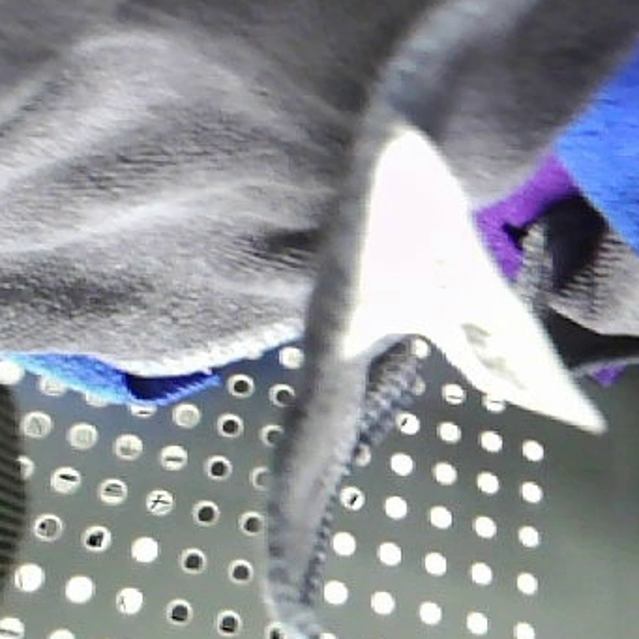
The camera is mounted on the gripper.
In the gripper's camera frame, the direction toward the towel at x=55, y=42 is up.
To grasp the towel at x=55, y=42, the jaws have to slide left.
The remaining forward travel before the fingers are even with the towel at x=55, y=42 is 1.1 centimeters.
